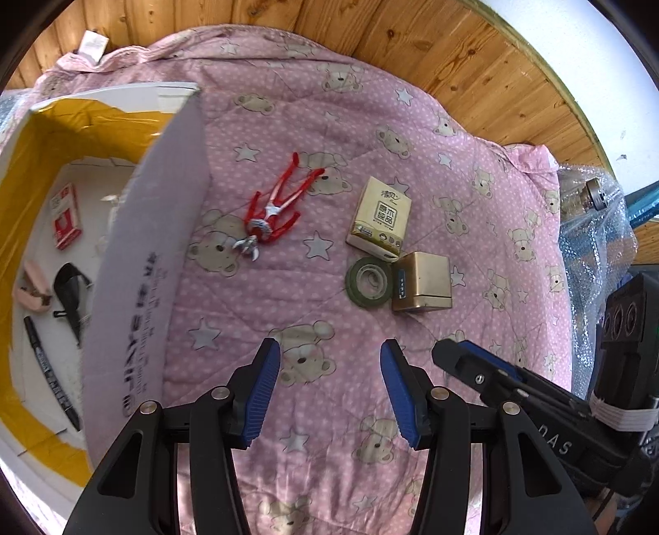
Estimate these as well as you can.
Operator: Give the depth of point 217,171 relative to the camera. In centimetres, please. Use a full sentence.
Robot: The picture puts point 217,171 at a depth of 22.2 centimetres.
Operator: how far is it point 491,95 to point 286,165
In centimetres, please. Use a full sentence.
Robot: The segment joining point 491,95 and point 286,165 has a length of 36.4 centimetres.
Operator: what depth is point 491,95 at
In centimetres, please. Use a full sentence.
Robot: The picture puts point 491,95 at a depth of 26.9 centimetres.
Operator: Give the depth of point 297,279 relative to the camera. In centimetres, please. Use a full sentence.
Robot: The estimated depth of point 297,279 from the camera is 22.7 centimetres.
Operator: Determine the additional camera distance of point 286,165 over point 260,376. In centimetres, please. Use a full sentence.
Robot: Relative to the camera, point 286,165 is deeper than point 260,376 by 15.6 centimetres.
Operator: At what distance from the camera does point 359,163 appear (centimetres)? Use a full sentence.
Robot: The estimated depth of point 359,163 from the camera is 27.0 centimetres.
